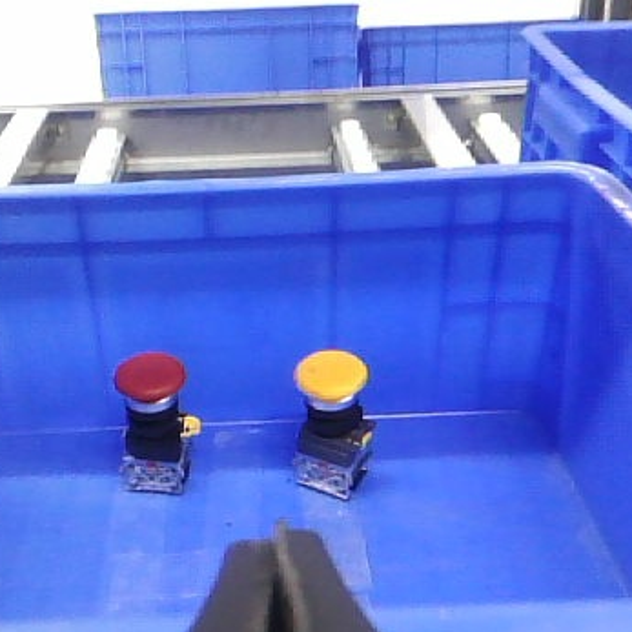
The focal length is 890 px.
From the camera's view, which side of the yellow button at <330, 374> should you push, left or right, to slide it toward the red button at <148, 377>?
right
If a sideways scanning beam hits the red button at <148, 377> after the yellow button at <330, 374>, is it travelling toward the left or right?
left
